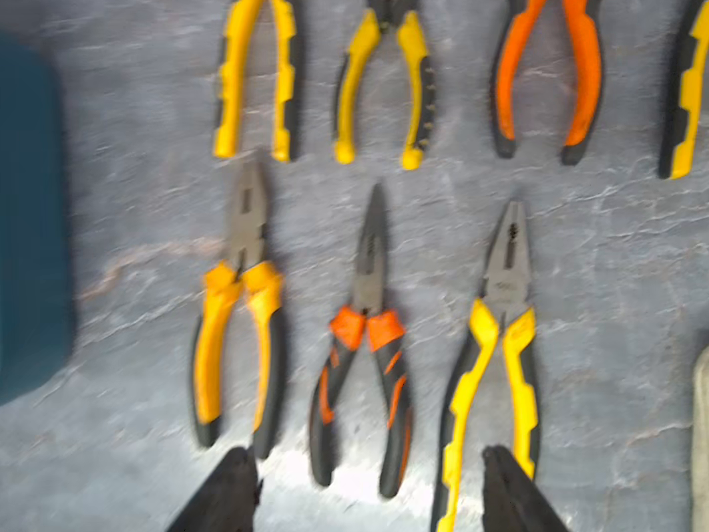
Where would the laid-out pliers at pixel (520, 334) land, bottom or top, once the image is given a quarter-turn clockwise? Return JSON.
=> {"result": "bottom"}
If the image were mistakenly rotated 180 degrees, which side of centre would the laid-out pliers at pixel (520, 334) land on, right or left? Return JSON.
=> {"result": "left"}
